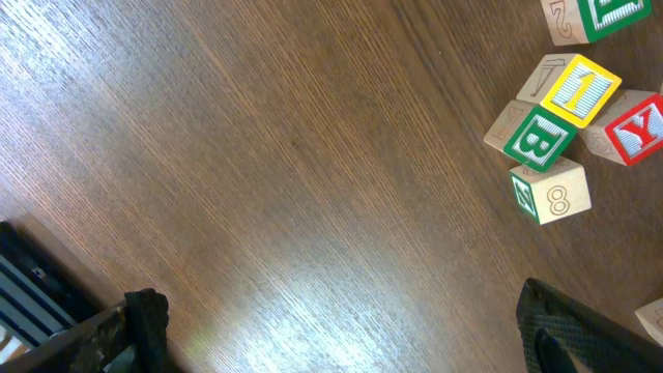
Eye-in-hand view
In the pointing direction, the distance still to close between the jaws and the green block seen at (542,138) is 11.0 centimeters.
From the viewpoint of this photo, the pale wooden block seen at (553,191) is 19.7 centimeters away.
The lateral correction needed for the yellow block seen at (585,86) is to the right.
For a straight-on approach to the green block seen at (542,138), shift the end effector 11.9 centimeters right and 1.5 centimeters up.
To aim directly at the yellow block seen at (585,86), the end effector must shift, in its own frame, up.
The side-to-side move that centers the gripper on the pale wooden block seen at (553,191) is 13.2 centimeters right.
